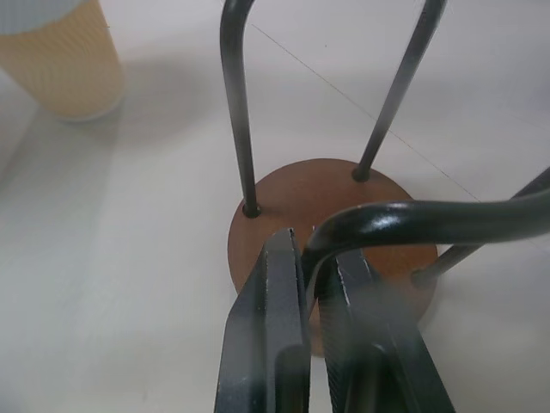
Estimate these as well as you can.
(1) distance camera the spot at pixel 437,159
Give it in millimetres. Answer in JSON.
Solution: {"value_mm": 208}
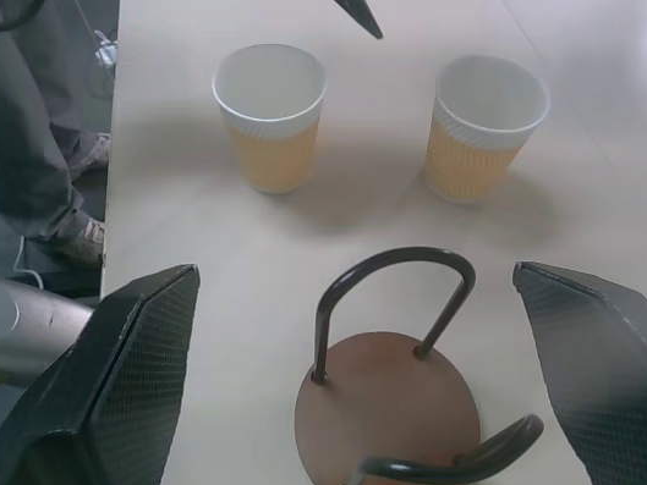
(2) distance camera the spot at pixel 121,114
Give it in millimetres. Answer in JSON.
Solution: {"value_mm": 397}
